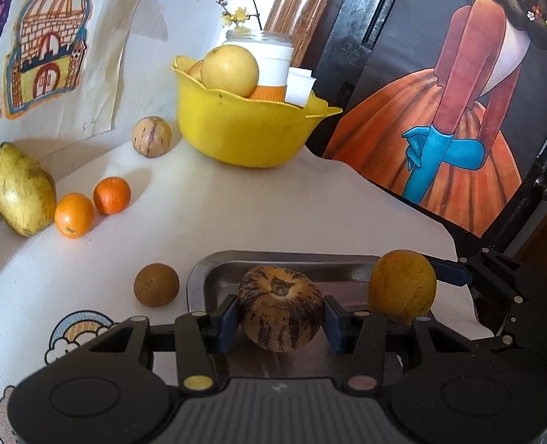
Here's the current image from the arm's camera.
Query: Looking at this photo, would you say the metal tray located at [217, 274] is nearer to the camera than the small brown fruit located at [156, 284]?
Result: No.
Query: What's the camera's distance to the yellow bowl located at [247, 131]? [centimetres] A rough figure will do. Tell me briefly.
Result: It's 27 cm away.
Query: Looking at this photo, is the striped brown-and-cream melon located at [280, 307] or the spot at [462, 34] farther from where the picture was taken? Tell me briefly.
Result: The spot at [462, 34] is deeper.
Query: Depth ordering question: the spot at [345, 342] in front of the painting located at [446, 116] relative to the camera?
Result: Yes.
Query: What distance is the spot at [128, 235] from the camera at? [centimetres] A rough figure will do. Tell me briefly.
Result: The spot at [128, 235] sits about 20 cm away.
